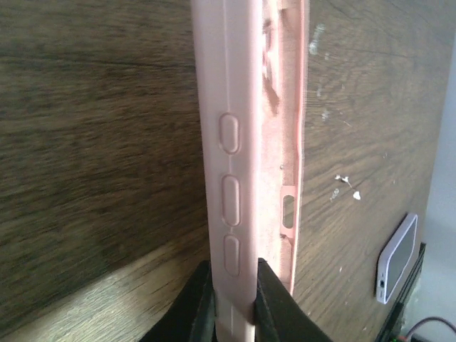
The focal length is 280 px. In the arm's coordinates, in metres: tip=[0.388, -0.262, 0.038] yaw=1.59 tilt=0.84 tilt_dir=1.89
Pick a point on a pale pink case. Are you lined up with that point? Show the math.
Pale pink case: pixel (251, 42)
Spot straight below the gripper: (183, 249)
Gap right in the picture ≈ -0.020 m, after correcting for the viewing angle (in raw pixels, the point is right of the landing spot)
Gap up in the picture ≈ 0.067 m
Picture right, in the arm's axes = (cos(yaw), sin(yaw)) = (cos(1.59), sin(1.59)) = (-0.019, 1.000)
Picture up, in the arm's axes = (-sin(yaw), cos(yaw)) = (-1.000, -0.019)
Move = gap right · picture right + gap up · picture up = -0.020 · (-0.019, 1.000) + 0.067 · (-1.000, -0.019) = (-0.067, -0.021) m
New position = tip + move = (0.388, -0.262) + (-0.067, -0.021) = (0.321, -0.283) m
Distance to move = √((-0.067)² + (-0.021)²) = 0.070 m
Lined up (within 0.02 m)? 0.070 ≥ 0.02, so no
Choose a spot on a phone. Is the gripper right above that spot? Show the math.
Phone: pixel (397, 251)
Spot straight below the gripper: (183, 249)
Gap right in the picture ≈ 0.340 m
Gap up in the picture ≈ -0.131 m
Picture right, in the arm's axes = (cos(yaw), sin(yaw)) = (cos(1.59), sin(1.59)) = (-0.019, 1.000)
Picture up, in the arm's axes = (-sin(yaw), cos(yaw)) = (-1.000, -0.019)
Move = gap right · picture right + gap up · picture up = 0.340 · (-0.019, 1.000) + (-0.131) · (-1.000, -0.019) = (0.125, 0.342) m
New position = tip + move = (0.388, -0.262) + (0.125, 0.342) = (0.513, 0.080) m
Distance to move = √(0.125² + 0.342²) = 0.364 m
Lined up (within 0.02 m)? 0.364 ≥ 0.02, so no
